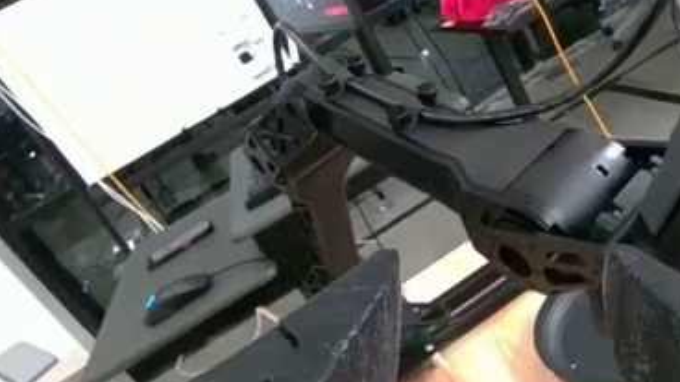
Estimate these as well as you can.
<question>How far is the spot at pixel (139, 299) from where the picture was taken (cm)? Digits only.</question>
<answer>123.7</answer>
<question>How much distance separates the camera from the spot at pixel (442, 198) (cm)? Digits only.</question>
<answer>30.1</answer>
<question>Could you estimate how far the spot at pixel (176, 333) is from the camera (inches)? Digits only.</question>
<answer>41.0</answer>
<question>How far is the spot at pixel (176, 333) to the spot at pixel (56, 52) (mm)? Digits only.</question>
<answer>2515</answer>
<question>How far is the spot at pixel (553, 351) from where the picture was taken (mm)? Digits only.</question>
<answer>587</answer>
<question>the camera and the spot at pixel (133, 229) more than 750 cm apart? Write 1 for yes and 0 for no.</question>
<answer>0</answer>
